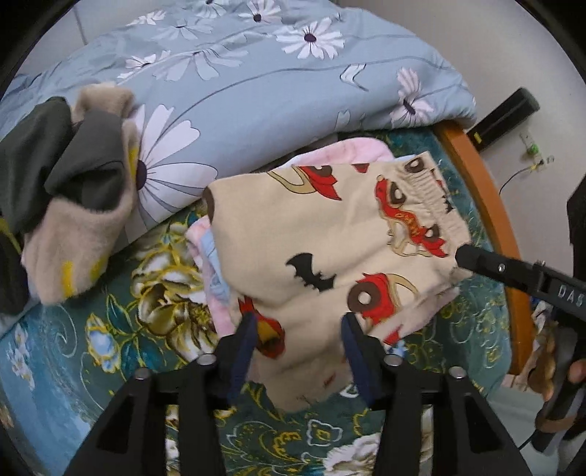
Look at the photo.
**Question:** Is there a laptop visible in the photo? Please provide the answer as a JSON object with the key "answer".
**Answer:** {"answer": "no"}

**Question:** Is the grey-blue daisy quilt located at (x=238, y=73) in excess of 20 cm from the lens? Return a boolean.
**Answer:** true

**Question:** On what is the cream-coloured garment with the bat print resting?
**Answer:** It is resting on other folded fabric, on top of a dark floral-patterned bed covering.

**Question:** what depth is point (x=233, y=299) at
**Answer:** 14.0 cm

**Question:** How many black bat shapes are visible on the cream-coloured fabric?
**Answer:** One bat shape

